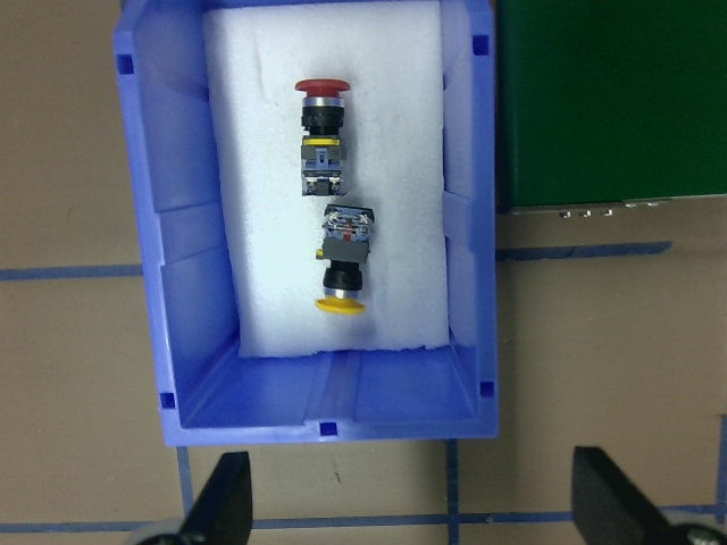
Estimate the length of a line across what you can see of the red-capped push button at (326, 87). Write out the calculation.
Physical size ≈ 3.7 cm
Edge pixels: (295, 87), (349, 87)
Size in the image = 349 − 295 = 54 px
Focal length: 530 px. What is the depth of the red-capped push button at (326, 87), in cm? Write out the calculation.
Depth = focal length × physical size / size in the image = 530 × 3.7 / 54 = 36.3 cm
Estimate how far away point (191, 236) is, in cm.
35.9
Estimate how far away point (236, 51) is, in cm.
39.0
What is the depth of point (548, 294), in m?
0.45
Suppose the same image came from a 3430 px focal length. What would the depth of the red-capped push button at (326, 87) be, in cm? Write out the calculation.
Depth = focal length × physical size / size in the image = 3430 × 3.7 / 54 = 235.0 cm
